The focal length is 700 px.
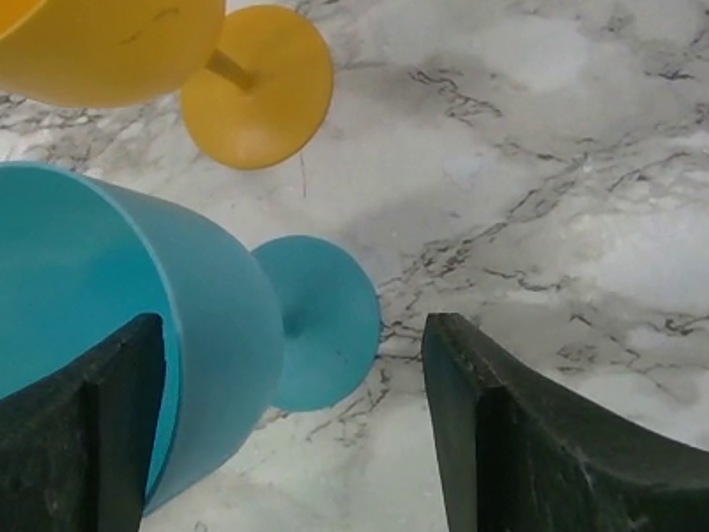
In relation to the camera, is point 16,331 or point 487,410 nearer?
point 487,410

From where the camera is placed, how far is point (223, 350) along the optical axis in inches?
5.97

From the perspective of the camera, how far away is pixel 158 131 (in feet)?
1.063

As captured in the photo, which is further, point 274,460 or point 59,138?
point 59,138

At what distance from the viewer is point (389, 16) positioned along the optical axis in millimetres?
294

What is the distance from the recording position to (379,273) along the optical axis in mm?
292

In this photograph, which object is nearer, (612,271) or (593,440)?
(593,440)

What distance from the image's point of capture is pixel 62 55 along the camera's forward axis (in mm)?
162

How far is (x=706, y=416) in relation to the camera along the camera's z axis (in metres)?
0.257

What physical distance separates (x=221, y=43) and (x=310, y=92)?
51 mm

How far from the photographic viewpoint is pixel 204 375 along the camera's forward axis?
14.3 centimetres

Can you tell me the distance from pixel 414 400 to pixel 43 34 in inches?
7.71

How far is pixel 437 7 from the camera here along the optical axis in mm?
289

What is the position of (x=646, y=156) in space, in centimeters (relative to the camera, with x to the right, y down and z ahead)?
(11.0, -4.2, 26.5)

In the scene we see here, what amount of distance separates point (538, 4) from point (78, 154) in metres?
0.224

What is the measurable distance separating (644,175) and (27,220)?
0.703ft

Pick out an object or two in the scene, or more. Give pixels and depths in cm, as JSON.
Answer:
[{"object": "teal bowl", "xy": [23, 306], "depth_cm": 18.6}]

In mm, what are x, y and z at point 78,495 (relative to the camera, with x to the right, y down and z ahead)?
(-37, 31, 93)
